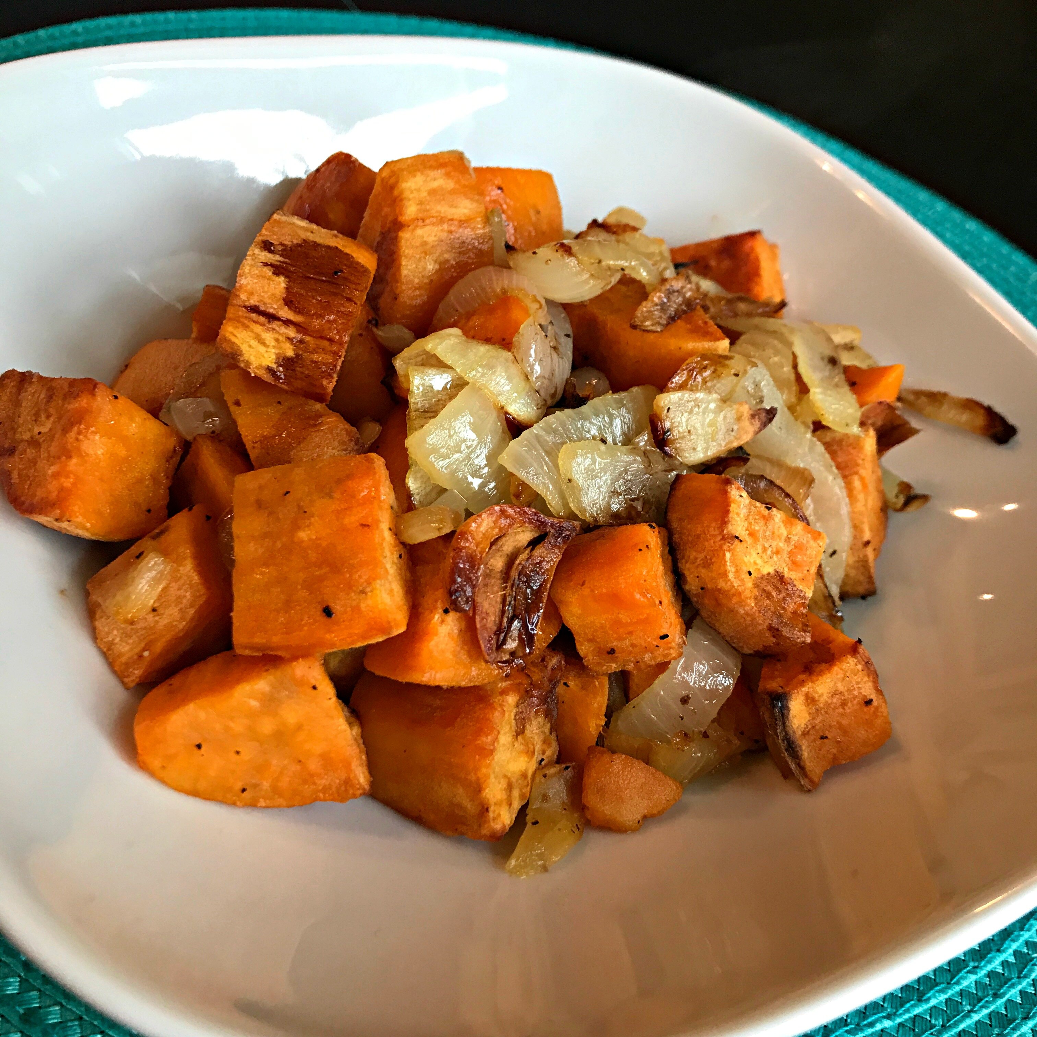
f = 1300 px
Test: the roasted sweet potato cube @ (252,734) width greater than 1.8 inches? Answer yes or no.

No.

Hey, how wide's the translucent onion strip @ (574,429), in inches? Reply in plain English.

The estimated width of the translucent onion strip @ (574,429) is 0.7 inches.

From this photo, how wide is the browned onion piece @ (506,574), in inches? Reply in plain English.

The browned onion piece @ (506,574) has a width of 0.6 inches.

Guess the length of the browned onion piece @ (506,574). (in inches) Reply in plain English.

Along its longest axis, the browned onion piece @ (506,574) measures 0.9 inches.

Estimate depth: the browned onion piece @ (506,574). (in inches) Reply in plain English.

The browned onion piece @ (506,574) appears at a camera distance of 7.5 inches.

